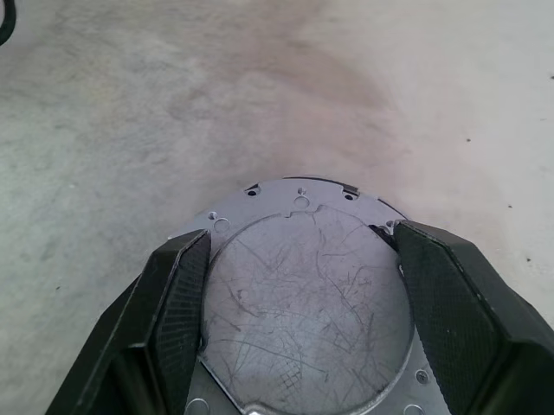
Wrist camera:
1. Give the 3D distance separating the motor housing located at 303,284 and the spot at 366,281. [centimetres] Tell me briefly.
1.8 cm or so.
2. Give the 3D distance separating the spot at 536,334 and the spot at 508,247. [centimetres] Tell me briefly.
10.1 cm or so.
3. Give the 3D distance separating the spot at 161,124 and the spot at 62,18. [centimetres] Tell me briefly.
12.6 cm or so.
